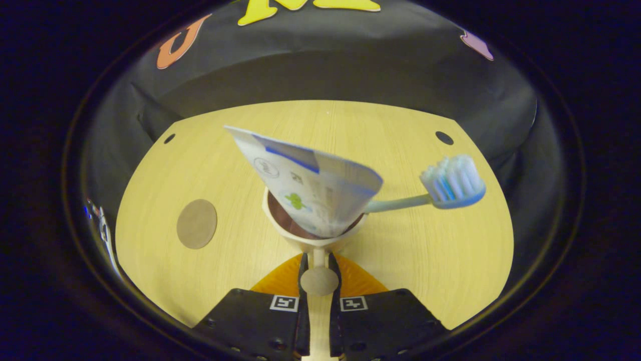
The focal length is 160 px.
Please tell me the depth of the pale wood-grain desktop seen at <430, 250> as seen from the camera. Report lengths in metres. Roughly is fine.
It's 0.17 m away.
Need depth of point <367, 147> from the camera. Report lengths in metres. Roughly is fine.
About 0.28 m.
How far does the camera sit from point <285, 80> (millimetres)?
About 338 mm.
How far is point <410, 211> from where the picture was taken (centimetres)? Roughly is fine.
20 cm, roughly.
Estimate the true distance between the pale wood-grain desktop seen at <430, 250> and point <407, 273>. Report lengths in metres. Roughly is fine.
About 0.05 m, straight-line.
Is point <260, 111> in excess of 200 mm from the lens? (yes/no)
yes
